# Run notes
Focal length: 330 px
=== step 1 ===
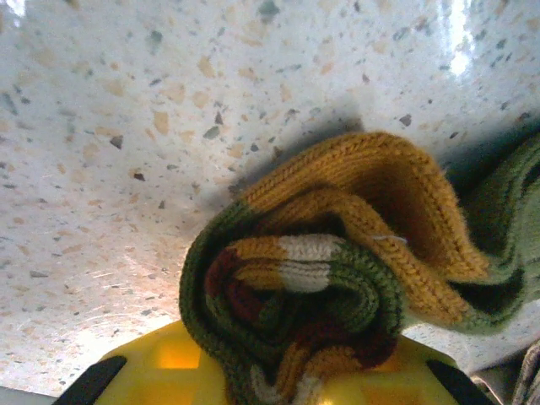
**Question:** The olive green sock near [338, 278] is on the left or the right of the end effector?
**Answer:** right

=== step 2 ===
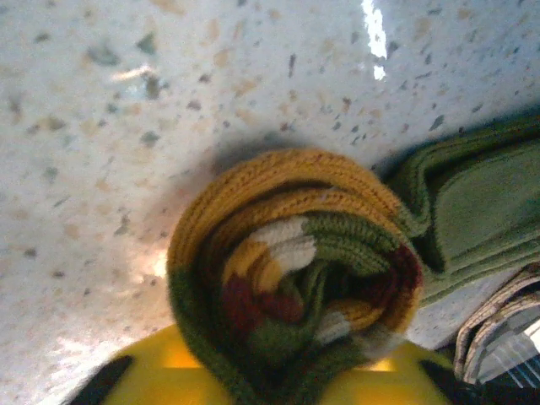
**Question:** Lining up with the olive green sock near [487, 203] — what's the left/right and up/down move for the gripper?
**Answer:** right 6.2 centimeters; up 3.0 centimeters

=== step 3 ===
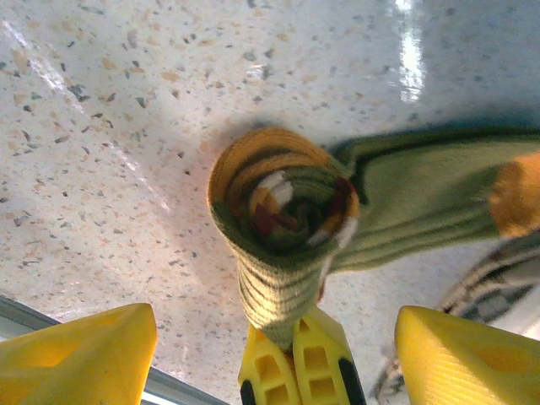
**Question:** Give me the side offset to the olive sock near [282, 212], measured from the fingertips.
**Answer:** right 0.3 centimeters

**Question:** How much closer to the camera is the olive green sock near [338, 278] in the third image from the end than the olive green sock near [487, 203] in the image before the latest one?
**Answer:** 3.5 centimeters

